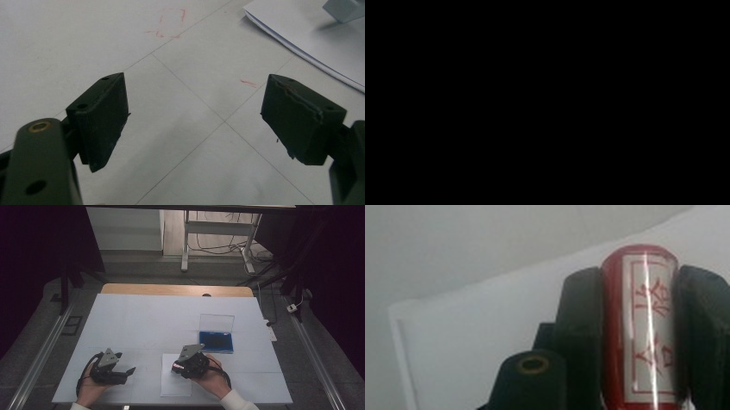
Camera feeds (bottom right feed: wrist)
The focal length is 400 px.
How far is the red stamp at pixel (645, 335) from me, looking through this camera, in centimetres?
8.6 centimetres

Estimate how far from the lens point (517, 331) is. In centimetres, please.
16.3 centimetres

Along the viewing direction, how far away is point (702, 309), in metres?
0.078 metres

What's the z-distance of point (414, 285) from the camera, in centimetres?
17.8 centimetres

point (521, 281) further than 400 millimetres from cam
no

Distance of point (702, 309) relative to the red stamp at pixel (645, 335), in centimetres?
1.4 centimetres

